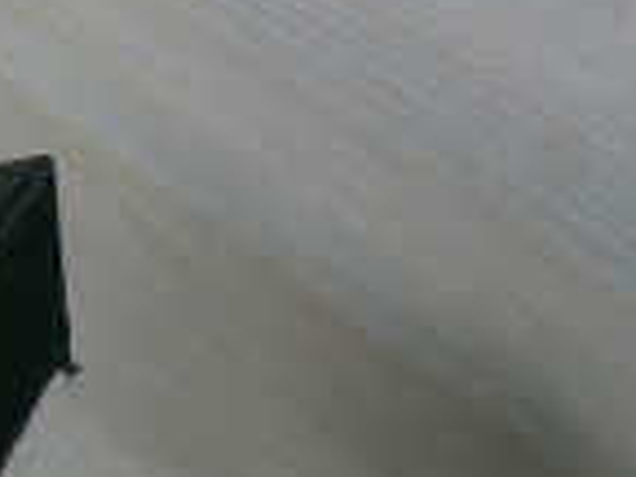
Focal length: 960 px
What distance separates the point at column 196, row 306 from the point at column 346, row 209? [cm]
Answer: ~2.6 cm.
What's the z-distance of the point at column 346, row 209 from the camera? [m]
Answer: ~0.144 m.
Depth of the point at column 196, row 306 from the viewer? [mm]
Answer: ~143 mm.
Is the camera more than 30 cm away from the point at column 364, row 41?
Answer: No.
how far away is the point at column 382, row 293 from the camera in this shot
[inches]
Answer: ~5.6 in.
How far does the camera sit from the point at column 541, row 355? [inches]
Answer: ~5.5 in.
